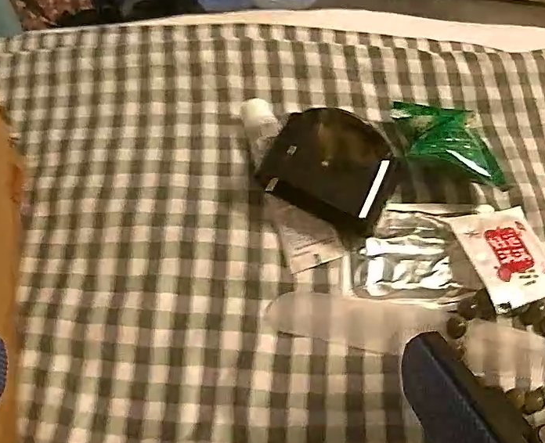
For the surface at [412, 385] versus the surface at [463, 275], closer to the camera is the surface at [412, 385].
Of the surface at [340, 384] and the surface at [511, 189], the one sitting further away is the surface at [511, 189].
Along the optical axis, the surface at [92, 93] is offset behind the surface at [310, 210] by 0.051 m.
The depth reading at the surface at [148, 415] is 0.216 m.
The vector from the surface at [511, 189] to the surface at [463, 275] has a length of 0.075 m.
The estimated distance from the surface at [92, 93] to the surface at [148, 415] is 0.227 m.
